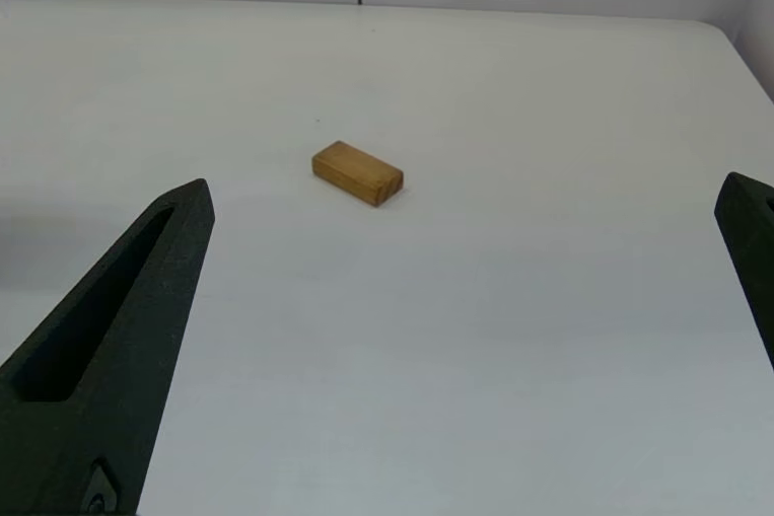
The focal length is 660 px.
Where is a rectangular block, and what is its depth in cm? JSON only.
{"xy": [344, 163], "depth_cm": 44.3}
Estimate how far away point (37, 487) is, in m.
0.07
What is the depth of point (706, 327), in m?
0.36
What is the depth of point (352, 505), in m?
0.28
